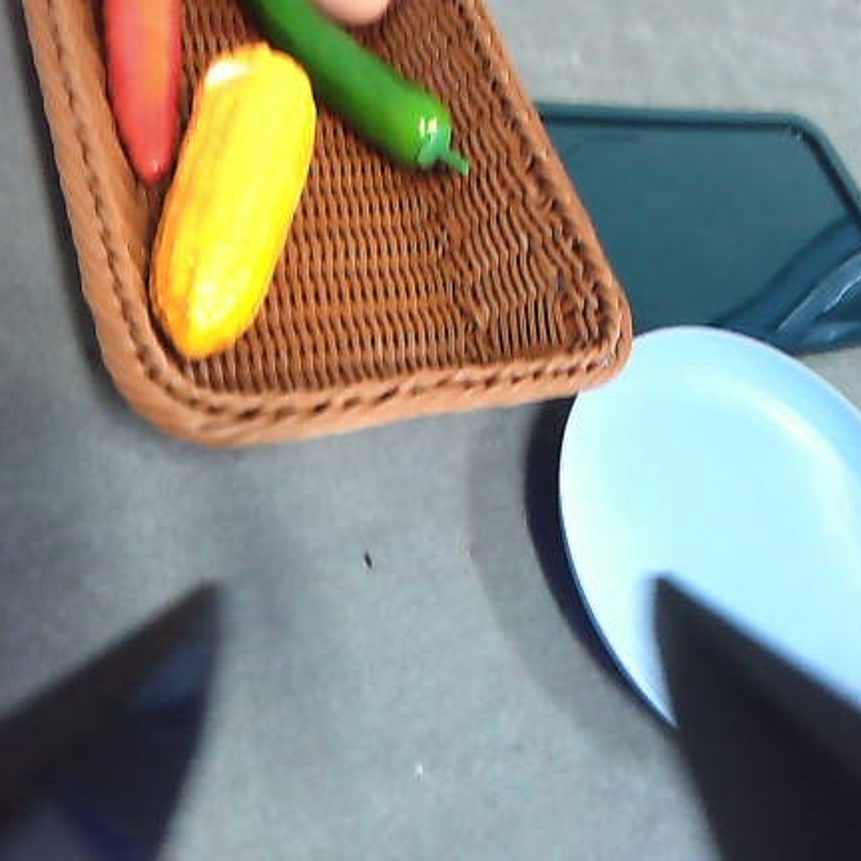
Horizontal direction for moving the green pepper located at (339, 62) to the carrot located at (142, 24)? (left/right)
A: left
B: right
A

Picture the gripper moving 0.1 m forward the way it points: would its fingertips end up short of the carrot located at (142, 24)?
A: Yes
B: No
A

Would the gripper's fingertips pass the green pepper located at (339, 62) on a forward move of 0.5 m?
A: No
B: Yes
B

